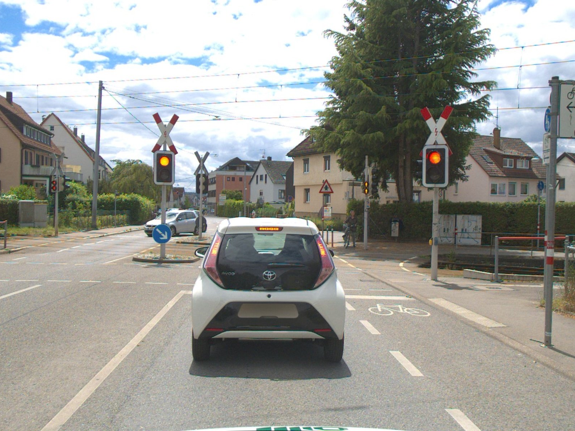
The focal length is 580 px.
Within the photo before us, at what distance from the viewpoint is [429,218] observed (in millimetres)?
28544

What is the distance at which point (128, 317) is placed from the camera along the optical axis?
27.3 feet

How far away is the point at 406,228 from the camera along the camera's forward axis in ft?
95.2

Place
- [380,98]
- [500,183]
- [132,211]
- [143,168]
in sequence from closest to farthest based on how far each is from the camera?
[380,98] < [132,211] < [500,183] < [143,168]

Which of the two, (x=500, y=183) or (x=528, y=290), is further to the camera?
(x=500, y=183)

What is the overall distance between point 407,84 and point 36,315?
22920 millimetres

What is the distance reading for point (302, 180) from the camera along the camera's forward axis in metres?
58.0

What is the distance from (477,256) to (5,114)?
4932 cm

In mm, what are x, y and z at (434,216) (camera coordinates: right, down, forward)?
(7119, 51, 28394)

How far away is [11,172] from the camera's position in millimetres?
53519

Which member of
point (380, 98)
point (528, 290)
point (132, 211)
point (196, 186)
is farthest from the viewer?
point (132, 211)

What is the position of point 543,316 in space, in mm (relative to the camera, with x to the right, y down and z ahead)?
(3923, 1485, 9018)

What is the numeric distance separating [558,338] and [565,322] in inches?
51.0

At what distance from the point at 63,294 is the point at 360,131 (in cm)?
1852

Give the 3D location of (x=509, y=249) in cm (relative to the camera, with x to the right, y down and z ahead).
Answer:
(975, 142, 2578)

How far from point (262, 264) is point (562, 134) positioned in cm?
394

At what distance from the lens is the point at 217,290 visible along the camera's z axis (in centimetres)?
586

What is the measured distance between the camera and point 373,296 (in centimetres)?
1137

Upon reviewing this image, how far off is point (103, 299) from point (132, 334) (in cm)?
300

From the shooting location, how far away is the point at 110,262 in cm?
1725

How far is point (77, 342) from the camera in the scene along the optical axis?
6.73 metres

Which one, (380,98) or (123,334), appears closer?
(123,334)
